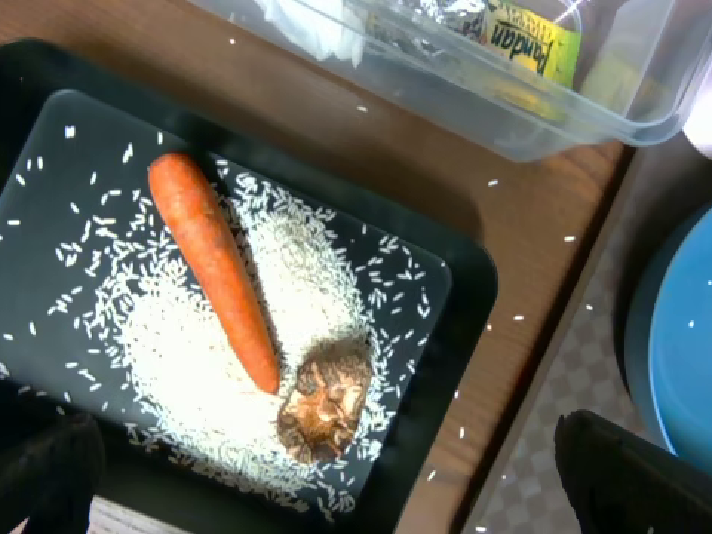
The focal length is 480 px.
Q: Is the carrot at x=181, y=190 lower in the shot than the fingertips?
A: no
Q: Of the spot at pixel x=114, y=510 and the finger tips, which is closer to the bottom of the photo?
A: the spot at pixel x=114, y=510
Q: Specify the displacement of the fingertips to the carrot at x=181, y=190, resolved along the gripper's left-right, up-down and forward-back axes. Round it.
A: 3in left, 0in up and 6in forward
